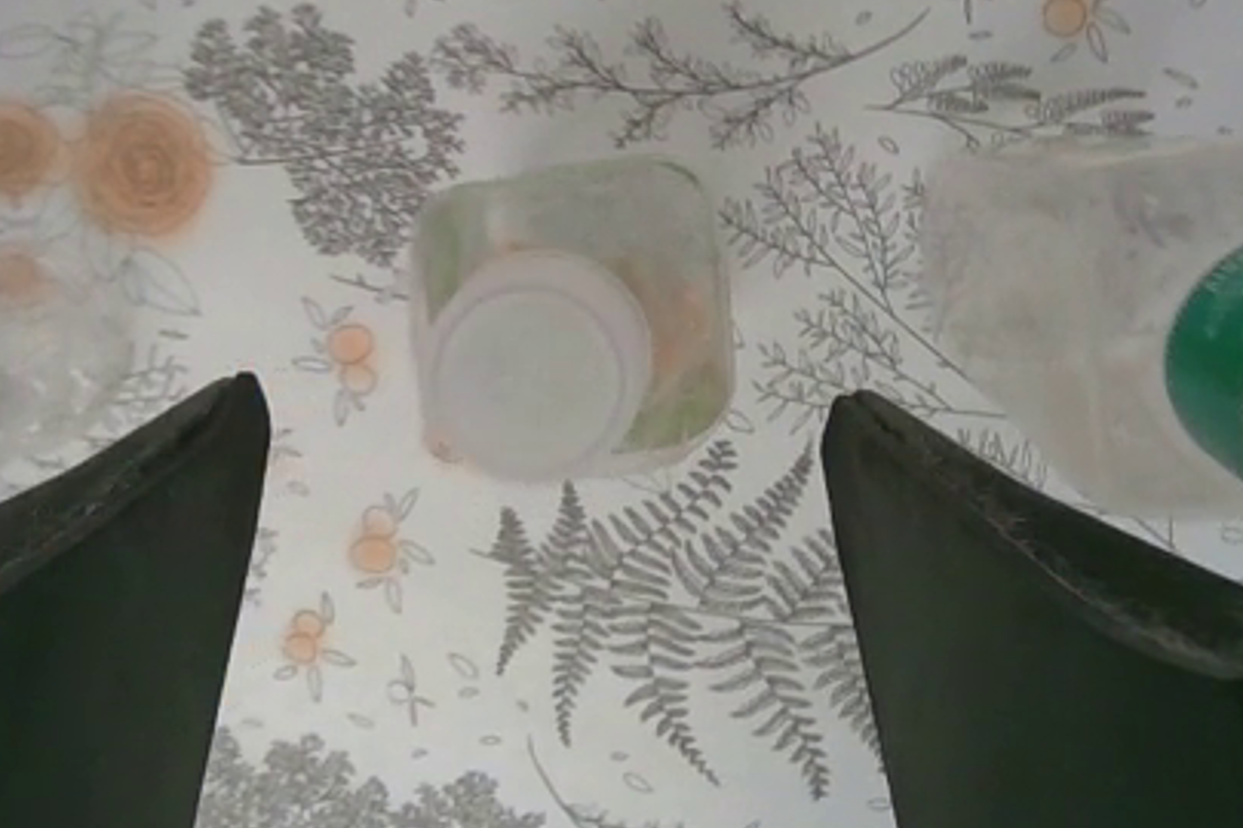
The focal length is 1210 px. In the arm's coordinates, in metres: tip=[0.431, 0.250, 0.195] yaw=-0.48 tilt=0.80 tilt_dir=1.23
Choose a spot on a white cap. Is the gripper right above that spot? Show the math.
White cap: at (535, 366)
Where the gripper would land: (565, 375)
Offset right in the image: about -0.004 m
Offset up in the image: about 0.001 m
Image right, in the arm's axes = (cos(yaw), sin(yaw)) = (cos(-0.48), sin(-0.48)) = (0.887, -0.462)
Image up, in the arm's axes = (-sin(yaw), cos(yaw)) = (0.462, 0.887)
Move = offset right * image right + offset up * image up = -0.004 * (0.887, -0.462) + 0.001 * (0.462, 0.887) = (-0.003, 0.003) m
Goal = tip + move = (0.431, 0.250) + (-0.003, 0.003) = (0.428, 0.253) m
Length of the move = sqrt((-0.003)^2 + 0.003^2) = 0.004 m
Lined up (within 0.02 m)? 0.004 < 0.02, so yes
